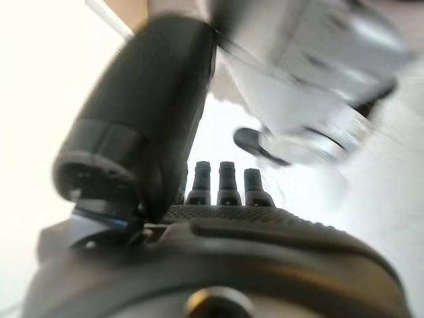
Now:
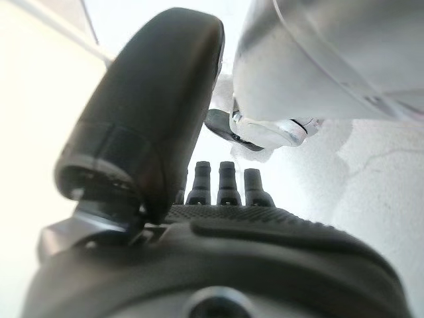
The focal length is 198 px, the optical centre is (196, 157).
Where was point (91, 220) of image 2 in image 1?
moved
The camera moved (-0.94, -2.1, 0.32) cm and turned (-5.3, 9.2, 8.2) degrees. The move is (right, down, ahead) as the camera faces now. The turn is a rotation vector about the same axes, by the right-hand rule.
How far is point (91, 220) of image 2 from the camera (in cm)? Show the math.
Same point in image 1: it moved, so can't triangulate
Estimated depth: about 5.7 cm
